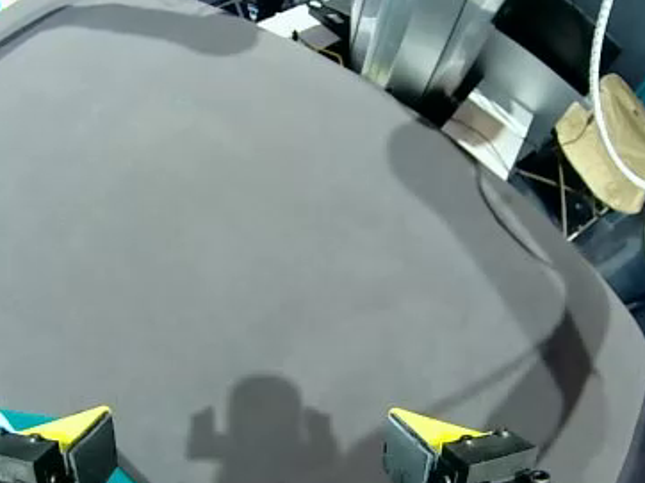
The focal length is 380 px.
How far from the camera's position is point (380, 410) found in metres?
0.347

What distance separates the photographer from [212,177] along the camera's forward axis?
437 millimetres

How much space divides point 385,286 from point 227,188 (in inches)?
8.46

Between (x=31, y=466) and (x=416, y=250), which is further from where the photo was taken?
(x=416, y=250)

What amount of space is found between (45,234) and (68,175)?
0.088 meters

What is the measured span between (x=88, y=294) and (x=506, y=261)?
515 millimetres

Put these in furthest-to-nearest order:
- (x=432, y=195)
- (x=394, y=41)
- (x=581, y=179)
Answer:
(x=581, y=179) → (x=394, y=41) → (x=432, y=195)

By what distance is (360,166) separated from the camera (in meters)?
0.489

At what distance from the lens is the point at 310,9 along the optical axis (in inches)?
42.38

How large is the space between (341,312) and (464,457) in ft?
1.043

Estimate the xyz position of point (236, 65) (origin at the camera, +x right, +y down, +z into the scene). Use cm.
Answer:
(-12.9, -28.8, 55.1)

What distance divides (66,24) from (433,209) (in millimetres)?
803

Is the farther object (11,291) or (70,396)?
(11,291)

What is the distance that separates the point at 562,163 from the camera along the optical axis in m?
1.510

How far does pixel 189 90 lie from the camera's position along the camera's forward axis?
505mm

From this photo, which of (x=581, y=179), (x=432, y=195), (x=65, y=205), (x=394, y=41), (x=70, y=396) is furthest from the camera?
(x=581, y=179)

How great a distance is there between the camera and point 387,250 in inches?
17.19

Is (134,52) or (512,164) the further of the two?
(512,164)

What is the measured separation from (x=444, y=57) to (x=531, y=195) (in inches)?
44.80

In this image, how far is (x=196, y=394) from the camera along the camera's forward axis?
31.8 centimetres

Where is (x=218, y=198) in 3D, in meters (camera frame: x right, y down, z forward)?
(-0.119, -0.051, 0.424)

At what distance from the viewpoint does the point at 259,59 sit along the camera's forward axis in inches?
22.29

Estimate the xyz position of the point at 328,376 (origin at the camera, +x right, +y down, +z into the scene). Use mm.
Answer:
(8, 132, 354)
